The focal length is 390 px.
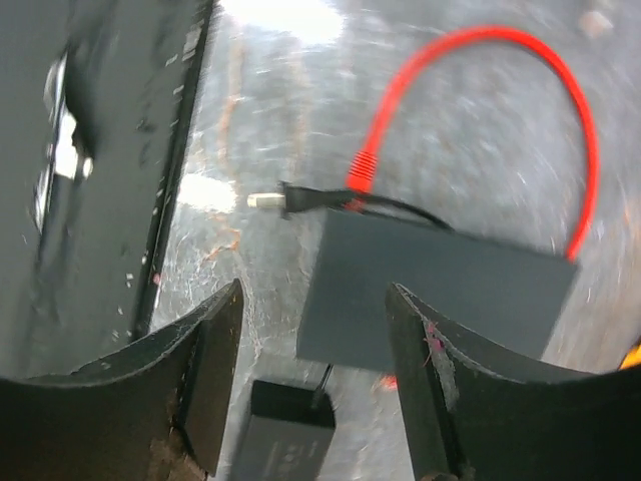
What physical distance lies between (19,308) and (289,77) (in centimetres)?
21.8

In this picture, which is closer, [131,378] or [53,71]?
[131,378]

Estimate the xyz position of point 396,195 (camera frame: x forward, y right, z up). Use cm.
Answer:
(25.1, 5.0, 2.9)

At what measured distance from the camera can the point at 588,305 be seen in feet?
0.953

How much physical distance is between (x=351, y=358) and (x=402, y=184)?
115mm

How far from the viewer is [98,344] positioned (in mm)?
256

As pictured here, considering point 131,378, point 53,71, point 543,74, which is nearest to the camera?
point 131,378

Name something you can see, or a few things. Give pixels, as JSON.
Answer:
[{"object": "switch", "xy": [431, 295]}]

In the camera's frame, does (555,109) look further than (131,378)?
Yes

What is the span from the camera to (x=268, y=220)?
0.247 metres

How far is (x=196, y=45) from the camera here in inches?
8.43

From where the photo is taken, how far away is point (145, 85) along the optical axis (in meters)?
0.216

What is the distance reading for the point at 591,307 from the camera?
29.1 centimetres

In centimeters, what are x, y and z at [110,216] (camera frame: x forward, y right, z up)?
(23.4, -12.5, 1.5)

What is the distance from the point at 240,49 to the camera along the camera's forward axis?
0.217 metres

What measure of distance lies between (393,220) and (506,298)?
0.089 metres

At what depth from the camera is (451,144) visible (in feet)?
0.804

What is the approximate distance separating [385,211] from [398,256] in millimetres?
34
